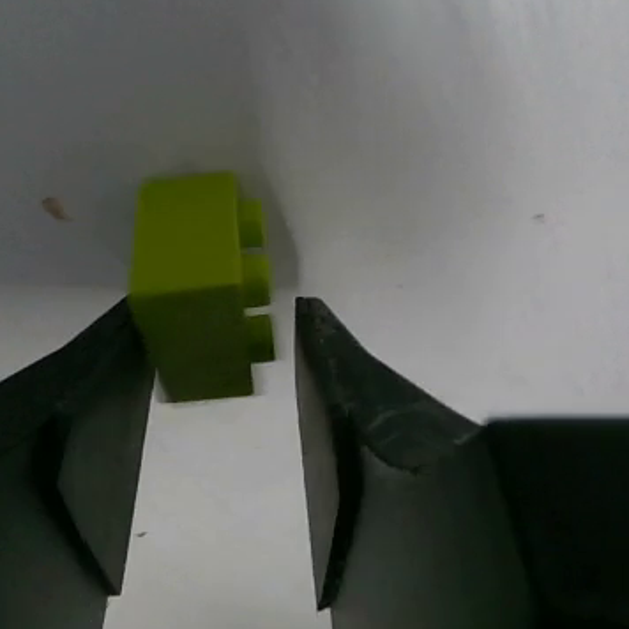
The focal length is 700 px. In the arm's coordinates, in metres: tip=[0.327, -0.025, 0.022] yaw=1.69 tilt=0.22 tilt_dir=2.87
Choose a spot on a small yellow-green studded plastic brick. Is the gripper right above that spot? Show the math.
Small yellow-green studded plastic brick: at (200, 269)
Going straight down, the gripper lands at: (223, 310)
Offset right in the picture ≈ -0.004 m
Offset up in the picture ≈ 0.026 m
Picture right, in the arm's axes = (cos(yaw), sin(yaw)) = (cos(1.69), sin(1.69)) = (-0.119, 0.993)
Picture up, in the arm's axes = (-sin(yaw), cos(yaw)) = (-0.993, -0.119)
Move = offset right × picture right + offset up × picture up = -0.004 × (-0.119, 0.993) + 0.026 × (-0.993, -0.119) = (-0.025, -0.007) m
Goal = tip + move = (0.327, -0.025) + (-0.025, -0.007) = (0.302, -0.032) m
Length of the move = √((-0.025)² + (-0.007)²) = 0.026 m
Lined up (within 0.02 m)? 0.026 ≥ 0.02, so no
